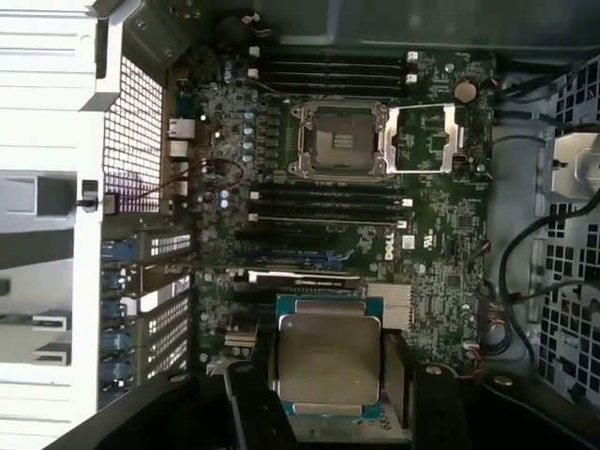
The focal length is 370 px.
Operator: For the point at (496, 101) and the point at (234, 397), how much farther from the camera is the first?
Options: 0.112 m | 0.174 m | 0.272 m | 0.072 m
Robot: 0.272 m
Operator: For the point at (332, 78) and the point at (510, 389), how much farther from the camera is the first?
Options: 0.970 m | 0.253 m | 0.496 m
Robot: 0.253 m
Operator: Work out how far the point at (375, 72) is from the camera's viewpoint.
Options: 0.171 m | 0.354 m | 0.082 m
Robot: 0.354 m
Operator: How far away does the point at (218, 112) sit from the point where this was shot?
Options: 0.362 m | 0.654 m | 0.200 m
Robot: 0.362 m
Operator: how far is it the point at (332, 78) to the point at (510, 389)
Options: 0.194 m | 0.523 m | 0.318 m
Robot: 0.318 m
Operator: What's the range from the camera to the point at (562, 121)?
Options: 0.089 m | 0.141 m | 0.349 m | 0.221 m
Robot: 0.349 m
